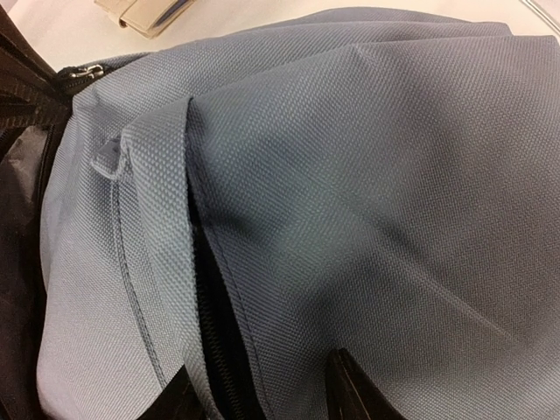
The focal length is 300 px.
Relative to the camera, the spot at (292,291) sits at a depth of 8.5 cm.
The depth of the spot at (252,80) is 8.5 cm.
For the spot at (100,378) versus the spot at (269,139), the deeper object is the spot at (100,378).
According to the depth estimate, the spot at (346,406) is 7.0 cm from the camera.
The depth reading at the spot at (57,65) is 26.1 cm.
